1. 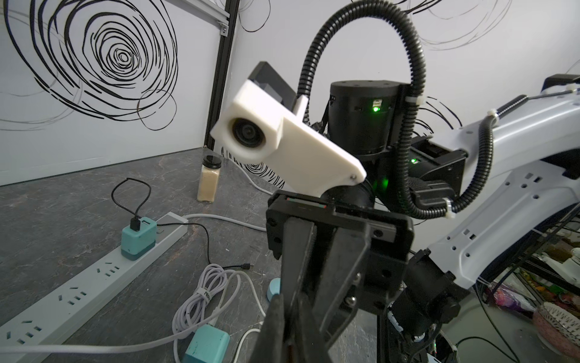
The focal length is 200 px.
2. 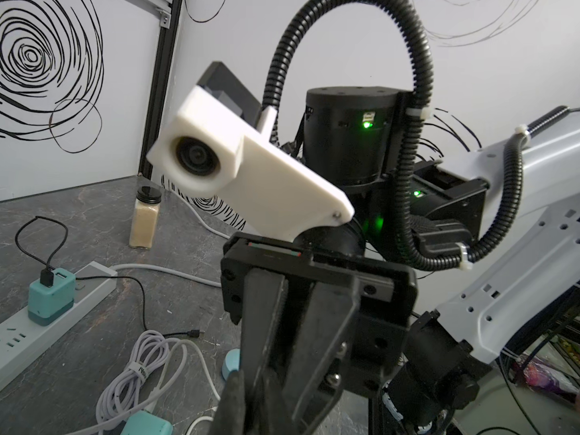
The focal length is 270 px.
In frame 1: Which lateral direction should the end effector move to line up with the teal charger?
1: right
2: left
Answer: 2
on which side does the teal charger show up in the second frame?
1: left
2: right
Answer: 1
